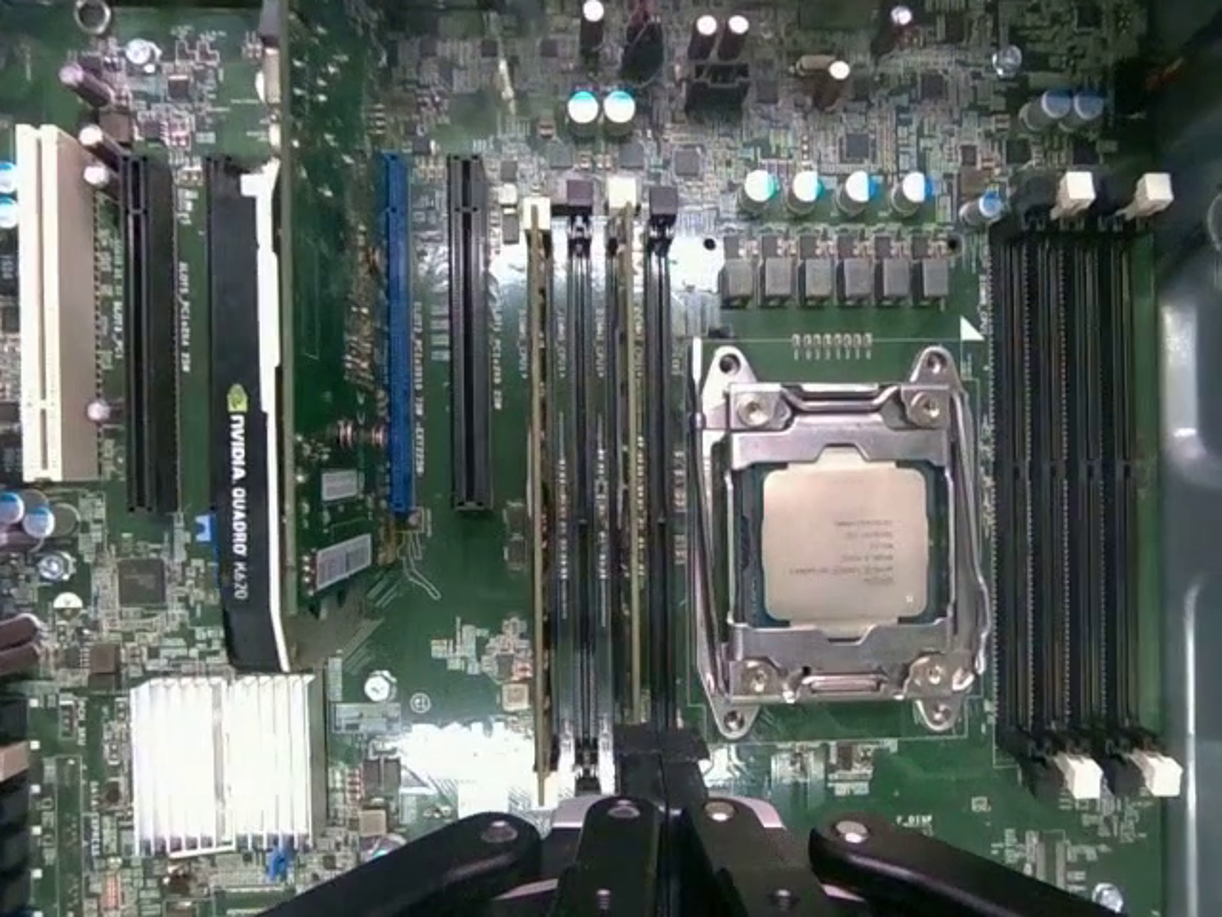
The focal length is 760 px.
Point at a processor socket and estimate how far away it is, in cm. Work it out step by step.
Pixel: (841, 545)
Edge pixels: (696, 539), (981, 531)
Apparent size = sqrt((981 - 696)^2 + (539 - 531)^2) = 285 px
Physical size ≈ 7.5 cm
Depth = focal length * physical size / apparent size = 760 * 7.5 / 285 = 20.0 cm
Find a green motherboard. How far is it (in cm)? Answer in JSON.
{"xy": [384, 726], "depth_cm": 19.8}
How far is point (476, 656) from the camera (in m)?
0.199
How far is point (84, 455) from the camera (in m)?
0.187
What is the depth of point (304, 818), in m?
0.190
